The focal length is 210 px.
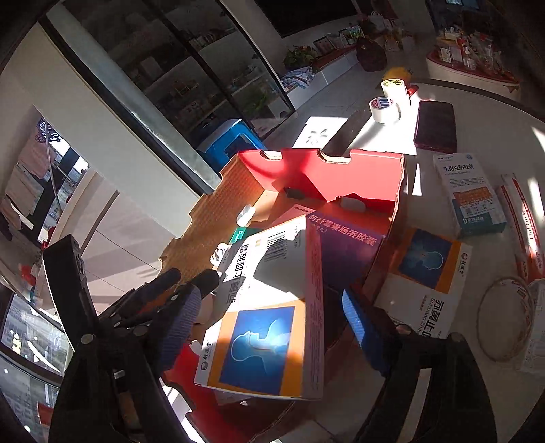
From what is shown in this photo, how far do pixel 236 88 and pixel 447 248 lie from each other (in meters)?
1.66

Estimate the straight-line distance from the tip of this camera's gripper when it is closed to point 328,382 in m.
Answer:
0.13

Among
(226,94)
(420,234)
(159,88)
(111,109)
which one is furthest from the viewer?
(226,94)

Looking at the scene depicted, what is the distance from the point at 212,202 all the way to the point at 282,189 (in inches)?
4.38

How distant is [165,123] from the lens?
2.707 ft

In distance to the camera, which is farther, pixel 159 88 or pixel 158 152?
pixel 159 88

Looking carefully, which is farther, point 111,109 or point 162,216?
point 162,216

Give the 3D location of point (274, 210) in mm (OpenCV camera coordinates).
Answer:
(3, -30, 330)

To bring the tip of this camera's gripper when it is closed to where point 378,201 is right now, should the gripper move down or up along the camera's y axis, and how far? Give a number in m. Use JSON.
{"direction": "up", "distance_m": 0.069}

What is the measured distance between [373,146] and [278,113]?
1.56 meters

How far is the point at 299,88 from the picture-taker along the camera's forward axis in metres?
1.56

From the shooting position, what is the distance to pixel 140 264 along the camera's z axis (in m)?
1.13

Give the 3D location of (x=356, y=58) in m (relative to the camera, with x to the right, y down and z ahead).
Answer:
(1.028, -2.077, 1.754)

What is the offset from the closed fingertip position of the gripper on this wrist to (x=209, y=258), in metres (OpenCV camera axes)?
(-0.101, 0.009, 0.194)

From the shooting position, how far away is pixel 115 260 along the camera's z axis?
1.01 m

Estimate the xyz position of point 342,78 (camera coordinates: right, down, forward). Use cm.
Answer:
(77.9, -166.4, 176.4)

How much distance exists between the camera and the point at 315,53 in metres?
1.62

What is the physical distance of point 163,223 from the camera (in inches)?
42.46

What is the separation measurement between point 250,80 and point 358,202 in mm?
1627

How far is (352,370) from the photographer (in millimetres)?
156

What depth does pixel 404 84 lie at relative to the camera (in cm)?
26.1

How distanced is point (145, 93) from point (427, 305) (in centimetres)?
162.2

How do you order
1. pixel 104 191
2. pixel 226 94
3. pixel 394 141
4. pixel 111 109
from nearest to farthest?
1. pixel 394 141
2. pixel 111 109
3. pixel 104 191
4. pixel 226 94

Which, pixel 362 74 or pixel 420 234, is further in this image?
pixel 362 74

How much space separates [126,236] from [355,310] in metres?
1.29

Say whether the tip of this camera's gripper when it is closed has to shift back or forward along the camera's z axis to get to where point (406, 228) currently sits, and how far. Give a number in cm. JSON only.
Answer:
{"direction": "forward", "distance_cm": 4.9}

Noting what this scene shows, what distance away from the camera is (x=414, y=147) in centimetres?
25.2
